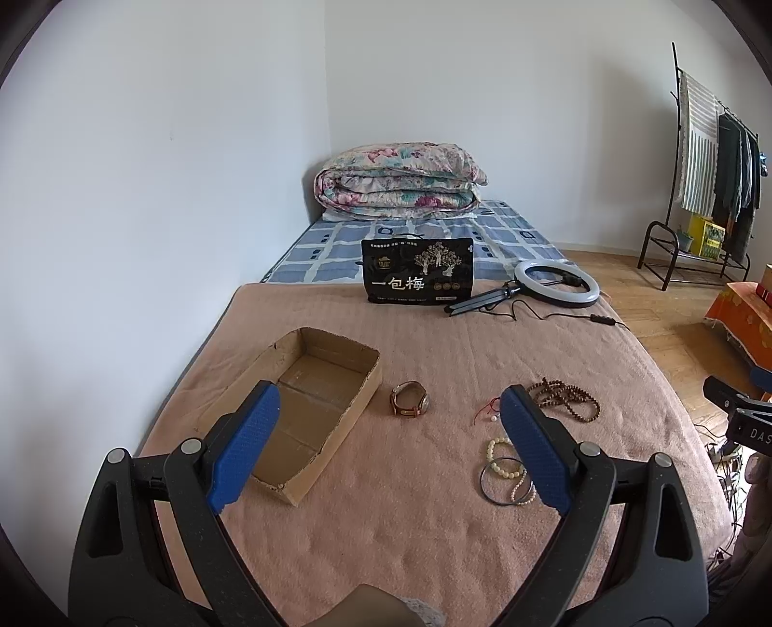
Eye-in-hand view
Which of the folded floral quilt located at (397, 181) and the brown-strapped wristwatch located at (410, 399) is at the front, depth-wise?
the brown-strapped wristwatch
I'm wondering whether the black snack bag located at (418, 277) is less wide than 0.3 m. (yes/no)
yes
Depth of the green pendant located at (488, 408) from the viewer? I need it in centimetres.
approximately 41.4 cm
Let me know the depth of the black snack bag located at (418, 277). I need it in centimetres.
approximately 63.1 cm
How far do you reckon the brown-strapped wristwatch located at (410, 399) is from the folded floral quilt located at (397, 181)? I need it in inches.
approximately 39.3 in
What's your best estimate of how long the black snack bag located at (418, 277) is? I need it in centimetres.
approximately 24.2 cm
